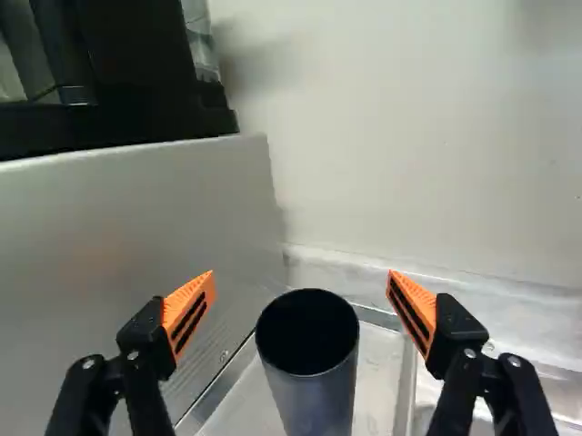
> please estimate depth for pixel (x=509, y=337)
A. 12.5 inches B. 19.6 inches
A
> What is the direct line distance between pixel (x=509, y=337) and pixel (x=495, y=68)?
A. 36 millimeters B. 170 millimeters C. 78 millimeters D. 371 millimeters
D
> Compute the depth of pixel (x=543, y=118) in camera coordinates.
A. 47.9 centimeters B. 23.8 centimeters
B
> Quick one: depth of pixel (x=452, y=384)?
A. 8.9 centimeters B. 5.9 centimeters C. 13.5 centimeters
A
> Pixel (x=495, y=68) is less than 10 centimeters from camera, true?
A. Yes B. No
B
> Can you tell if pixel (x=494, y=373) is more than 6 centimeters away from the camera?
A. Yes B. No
A
